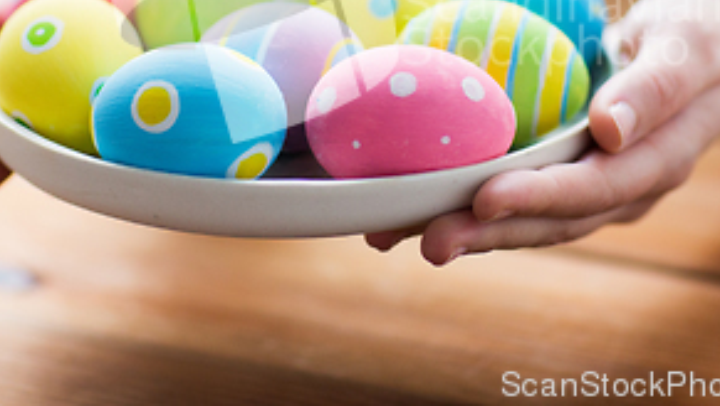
Q: Depth to the white plate located at 246,201, please. (Unit: millimetres) Just the number.
A: 472
Q: Camera distance of the blue egg located at 191,115 in millimetres? Just the number.
A: 486
Q: how far away is the striped easter egg located at 510,58 from the camera in this shot
(Unit: millimetres) Just the number.
A: 535
